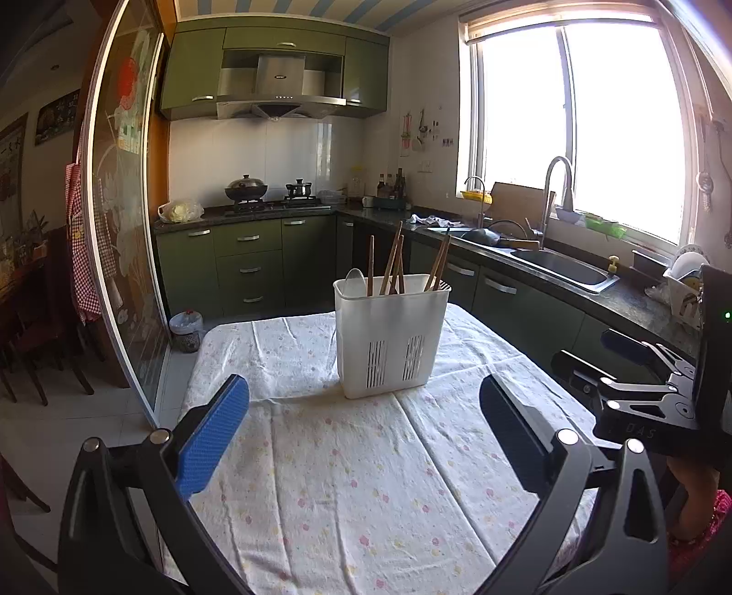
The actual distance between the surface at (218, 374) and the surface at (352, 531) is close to 32cm.
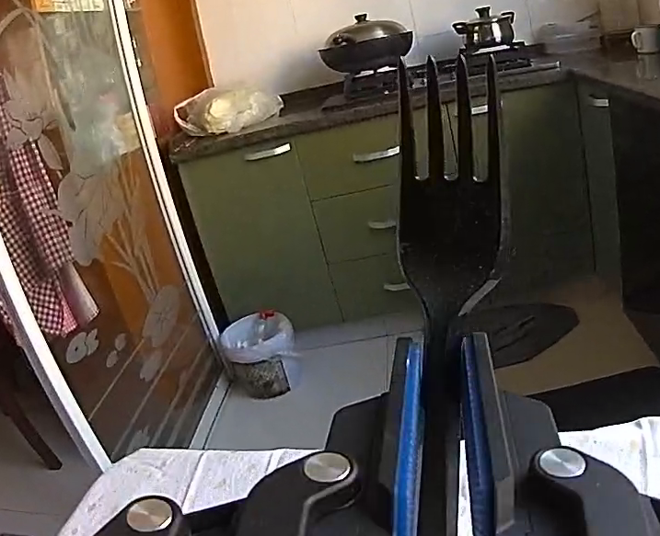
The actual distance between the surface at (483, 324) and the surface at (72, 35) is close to 152cm.
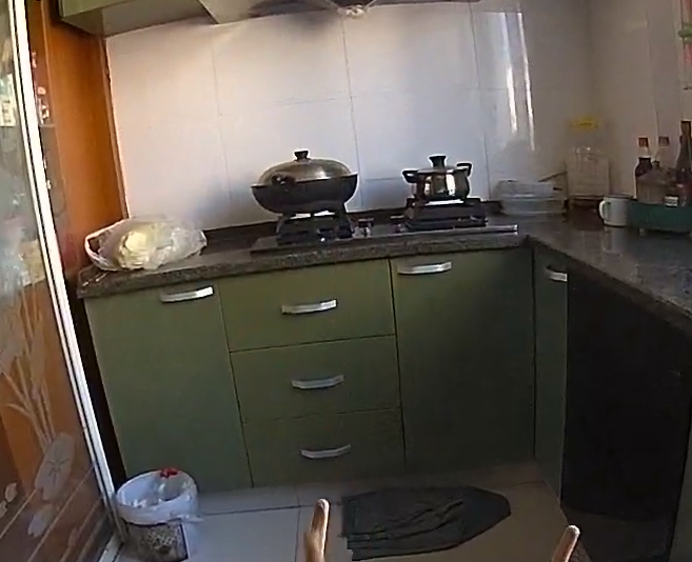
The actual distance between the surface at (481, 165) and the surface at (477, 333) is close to 74cm.
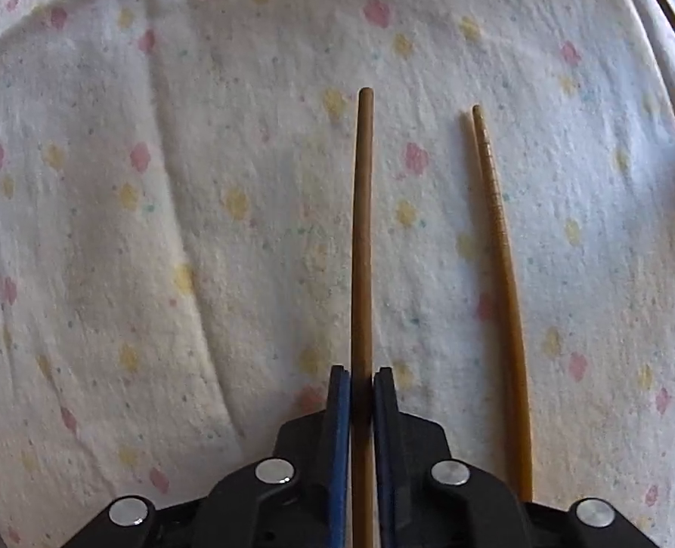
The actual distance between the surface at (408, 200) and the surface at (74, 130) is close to 11cm.
